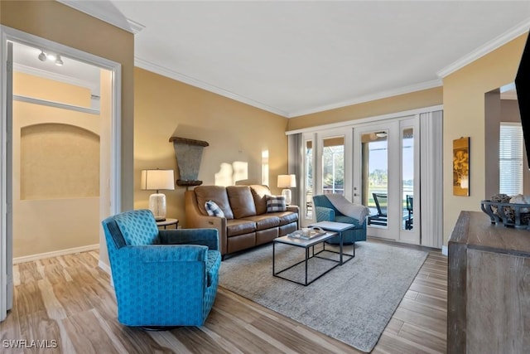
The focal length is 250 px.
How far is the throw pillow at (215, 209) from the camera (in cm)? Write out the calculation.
Opposite edges: (207, 200), (221, 218)
True size ≈ 33.3 cm
Size in the image = √((221 - 207)² + (218 - 200)²) = 23 px
Depth = focal length · true size / size in the image = 250 · 33.3 / 23 = 362.0 cm
